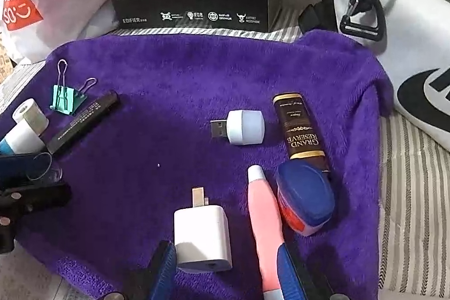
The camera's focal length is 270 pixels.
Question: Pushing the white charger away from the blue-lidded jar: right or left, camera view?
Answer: left

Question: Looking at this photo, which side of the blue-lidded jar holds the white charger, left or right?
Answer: left

